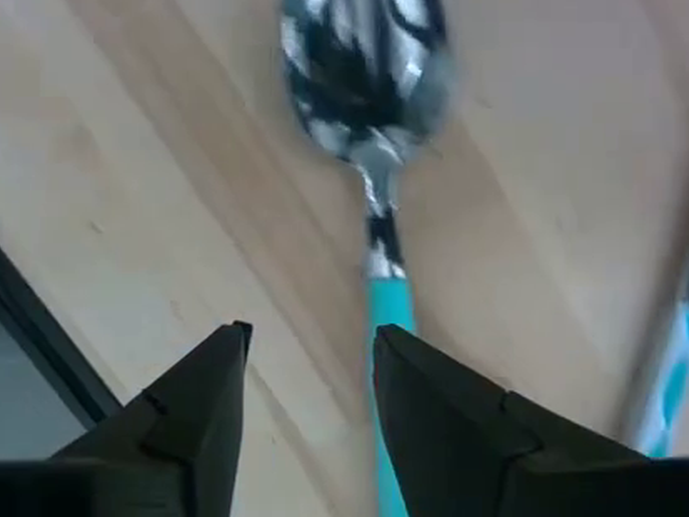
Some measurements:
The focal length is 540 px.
Tell me how far into the scene the spoon at pixel [372, 80] sits, measured from the camera. I need it in m. Roughly is fine.
Roughly 0.13 m from the viewpoint.
What distance separates point [524, 341] from the camera, in m? Roughly is fine.
Estimated at 0.16 m.
Looking at this photo, what's the depth of point [406, 297], in m? Roughly is fine.
It's about 0.15 m away.
Calculate the distance from the spoon at pixel [372, 80] to point [524, 341]. I need it in m. Roughly is fine.
roughly 0.08 m
Would you say point [261, 105] sits under 0.3 m away from the camera?
Yep.
Find the real distance, not the image one, between point [321, 374] and point [261, 105]. I need it in m. Roughly is fine.
0.08 m or so.
How long would a straight line from point [124, 347] to point [60, 204] be, in m? Roughly is fine.
0.05 m
Give me the range from the camera to point [47, 12]. I need it in m. Roughly is fine.
Depth: 0.14 m.
